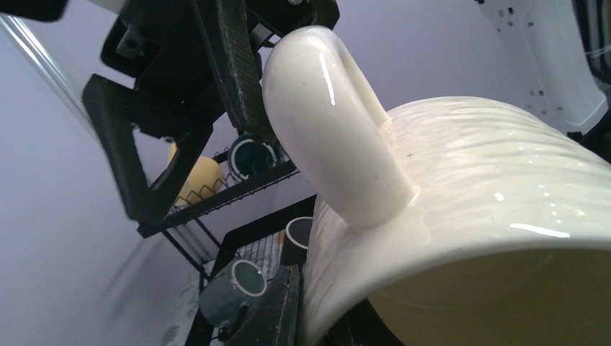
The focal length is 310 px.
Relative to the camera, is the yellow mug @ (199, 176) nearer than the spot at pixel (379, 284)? nope
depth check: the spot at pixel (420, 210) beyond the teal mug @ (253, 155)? nope
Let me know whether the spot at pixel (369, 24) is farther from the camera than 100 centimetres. nope
